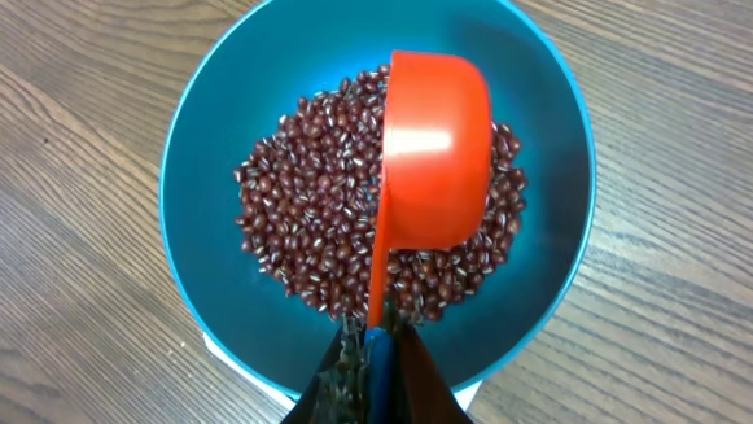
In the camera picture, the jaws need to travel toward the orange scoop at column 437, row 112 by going up.
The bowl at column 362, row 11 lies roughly 15 cm from the fingertips.
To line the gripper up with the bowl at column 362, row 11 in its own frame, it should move 1 cm left and 7 cm up.
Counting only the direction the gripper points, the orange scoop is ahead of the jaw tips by 4 cm.
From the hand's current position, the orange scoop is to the right.
